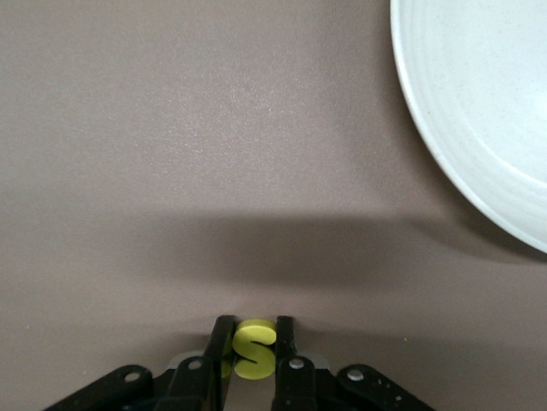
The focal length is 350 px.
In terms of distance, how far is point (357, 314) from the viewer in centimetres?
15.5

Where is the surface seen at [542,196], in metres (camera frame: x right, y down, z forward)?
(0.114, -0.004, 0.145)

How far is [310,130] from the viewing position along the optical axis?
0.495 feet

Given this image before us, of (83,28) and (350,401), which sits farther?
(83,28)

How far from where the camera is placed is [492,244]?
15.2cm

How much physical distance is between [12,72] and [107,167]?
0.059 m

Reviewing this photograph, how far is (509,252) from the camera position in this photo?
6.00 inches

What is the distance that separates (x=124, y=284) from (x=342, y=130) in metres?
0.119

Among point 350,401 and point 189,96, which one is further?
point 189,96

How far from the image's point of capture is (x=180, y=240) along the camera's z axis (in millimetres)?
155

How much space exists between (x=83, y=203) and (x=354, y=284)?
12.7 cm

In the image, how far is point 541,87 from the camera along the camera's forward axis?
0.145m

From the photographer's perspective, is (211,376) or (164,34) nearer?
(211,376)

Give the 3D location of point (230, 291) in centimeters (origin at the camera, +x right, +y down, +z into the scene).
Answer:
(-1.9, 3.9, 15.6)

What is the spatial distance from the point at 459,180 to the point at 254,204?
0.082m

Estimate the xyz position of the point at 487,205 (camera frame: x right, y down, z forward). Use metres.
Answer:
(0.080, 0.000, 0.128)

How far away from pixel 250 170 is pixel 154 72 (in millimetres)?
60

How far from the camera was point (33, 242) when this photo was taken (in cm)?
15.6

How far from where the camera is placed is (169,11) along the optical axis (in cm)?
14.9

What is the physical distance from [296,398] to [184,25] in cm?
14.8

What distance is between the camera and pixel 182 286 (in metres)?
0.156
